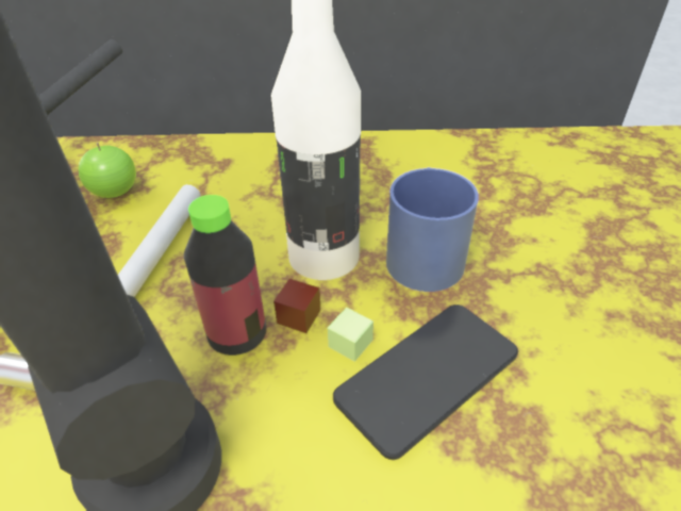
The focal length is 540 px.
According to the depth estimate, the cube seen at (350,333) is 46.7 cm from the camera.
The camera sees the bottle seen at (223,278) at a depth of 42.2 cm.
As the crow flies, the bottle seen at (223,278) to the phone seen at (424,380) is 18.7 cm.
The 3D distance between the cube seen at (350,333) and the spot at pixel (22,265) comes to 28.6 cm.
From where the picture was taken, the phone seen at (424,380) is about 45.5 cm away.
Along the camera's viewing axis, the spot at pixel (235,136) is 77.1 cm out.
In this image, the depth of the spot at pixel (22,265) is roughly 22.6 cm.
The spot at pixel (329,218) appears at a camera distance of 50.3 cm.
